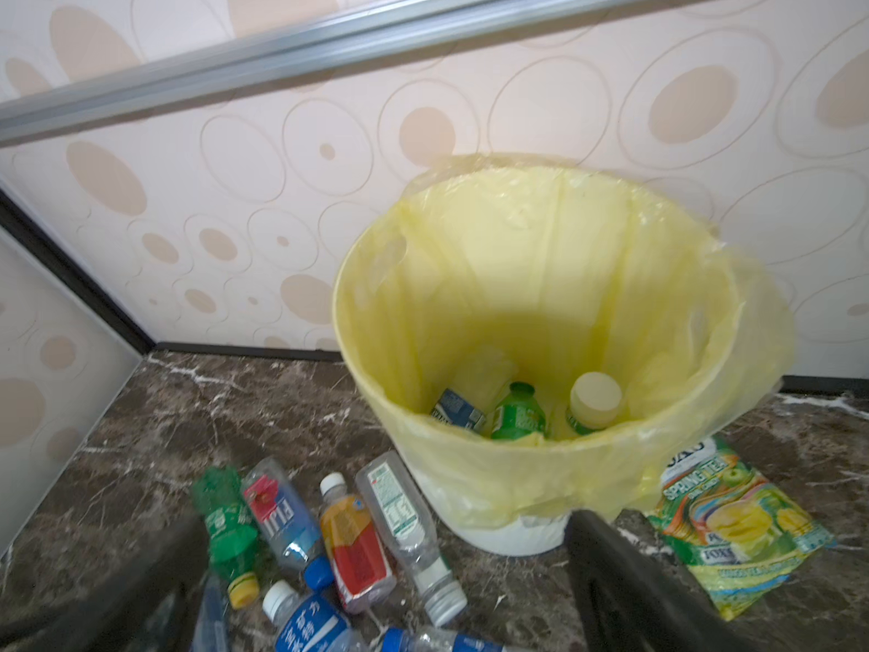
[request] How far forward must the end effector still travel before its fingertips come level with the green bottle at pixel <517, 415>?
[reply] 0.281 metres
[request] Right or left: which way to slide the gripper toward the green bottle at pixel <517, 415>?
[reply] right
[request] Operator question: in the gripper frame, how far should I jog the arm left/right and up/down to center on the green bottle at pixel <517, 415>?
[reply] right 0.159 metres and down 0.203 metres
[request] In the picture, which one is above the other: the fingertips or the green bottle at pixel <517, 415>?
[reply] the green bottle at pixel <517, 415>
